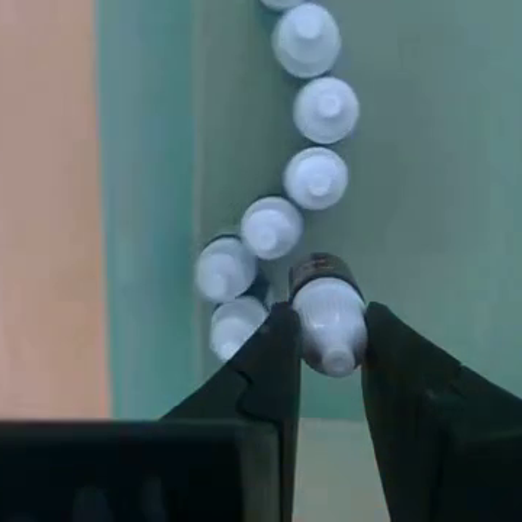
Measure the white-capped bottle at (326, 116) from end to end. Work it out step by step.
Actual size ≈ 1.7 cm
Edges: (326, 77), (326, 144)
Size in the image = 144 - 77 = 67 px
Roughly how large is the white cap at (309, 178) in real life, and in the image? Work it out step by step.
Actual size ≈ 1.7 cm
Edges: (284, 178), (347, 178)
Size in the image = 347 - 284 = 63 px
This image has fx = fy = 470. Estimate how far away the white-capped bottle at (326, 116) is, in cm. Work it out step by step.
Distance = focal length * actual size / size in the image = 470 * 1.7 / 67 = 11.9 cm
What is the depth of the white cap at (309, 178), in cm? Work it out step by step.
Distance = focal length * actual size / size in the image = 470 * 1.7 / 63 = 12.7 cm
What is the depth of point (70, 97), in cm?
16.3
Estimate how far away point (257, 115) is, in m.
0.162
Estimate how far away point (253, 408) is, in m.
0.063
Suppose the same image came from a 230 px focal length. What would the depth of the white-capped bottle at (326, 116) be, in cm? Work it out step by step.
Distance = focal length * actual size / size in the image = 230 * 1.7 / 67 = 5.8 cm
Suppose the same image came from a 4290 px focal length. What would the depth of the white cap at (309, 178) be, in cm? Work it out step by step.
Distance = focal length * actual size / size in the image = 4290 * 1.7 / 63 = 115.8 cm
